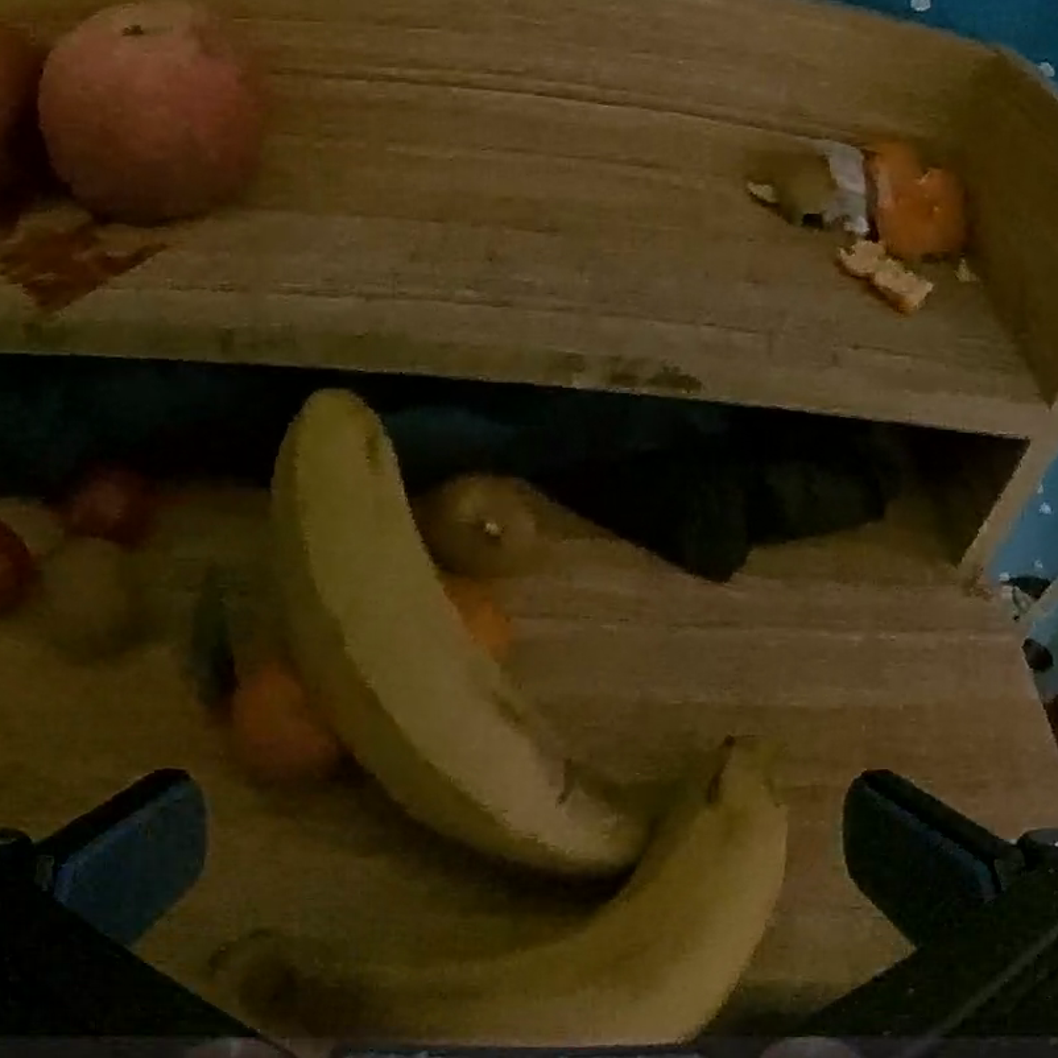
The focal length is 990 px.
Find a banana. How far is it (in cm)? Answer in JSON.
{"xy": [406, 690], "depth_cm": 19.2}
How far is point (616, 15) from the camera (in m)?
0.272
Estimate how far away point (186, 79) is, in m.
0.226
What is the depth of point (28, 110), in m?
0.237
